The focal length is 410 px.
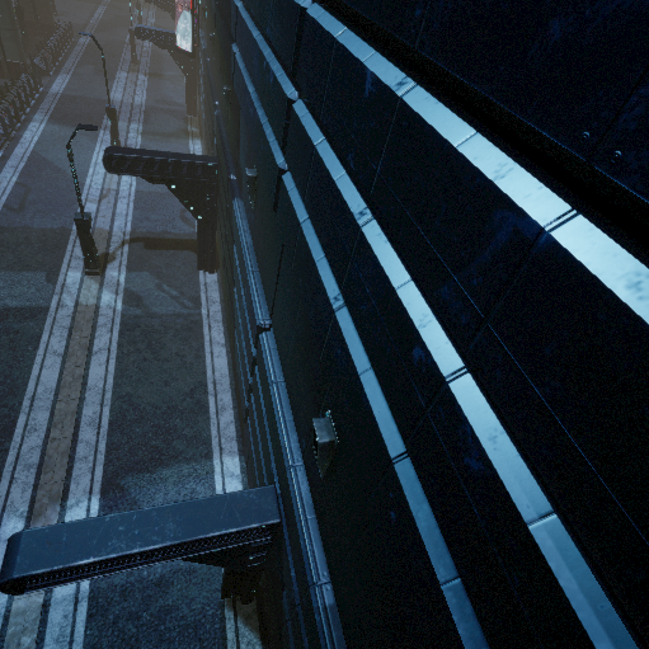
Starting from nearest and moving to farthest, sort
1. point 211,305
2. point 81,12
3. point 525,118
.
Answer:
point 525,118, point 211,305, point 81,12

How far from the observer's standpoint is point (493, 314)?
182cm

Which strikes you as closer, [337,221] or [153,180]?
[337,221]

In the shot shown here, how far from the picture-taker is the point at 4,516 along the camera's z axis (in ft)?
32.7

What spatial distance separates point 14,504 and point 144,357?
5127 millimetres

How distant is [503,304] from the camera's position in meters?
1.76

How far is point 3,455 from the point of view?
10.9m

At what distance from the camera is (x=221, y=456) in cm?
1202

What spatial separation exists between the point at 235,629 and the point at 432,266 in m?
10.3

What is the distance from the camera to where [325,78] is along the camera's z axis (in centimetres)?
375

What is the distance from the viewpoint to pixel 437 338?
2330 millimetres

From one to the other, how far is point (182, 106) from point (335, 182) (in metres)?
32.4

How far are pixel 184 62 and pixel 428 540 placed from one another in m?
32.2

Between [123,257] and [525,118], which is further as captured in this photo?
[123,257]

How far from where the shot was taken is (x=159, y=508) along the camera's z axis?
241 inches

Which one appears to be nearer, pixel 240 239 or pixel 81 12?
pixel 240 239

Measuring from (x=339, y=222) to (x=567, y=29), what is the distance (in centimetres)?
230

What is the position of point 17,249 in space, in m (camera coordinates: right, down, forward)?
(-11.99, -2.96, 16.24)

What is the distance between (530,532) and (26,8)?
1851 inches

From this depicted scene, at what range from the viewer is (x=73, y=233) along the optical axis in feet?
57.8

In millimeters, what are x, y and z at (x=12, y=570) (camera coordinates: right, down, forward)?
(-3901, 3076, 5315)

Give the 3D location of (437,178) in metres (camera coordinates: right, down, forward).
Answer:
(0.62, -0.80, 2.17)

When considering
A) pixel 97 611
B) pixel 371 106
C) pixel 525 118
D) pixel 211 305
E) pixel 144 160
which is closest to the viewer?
pixel 525 118
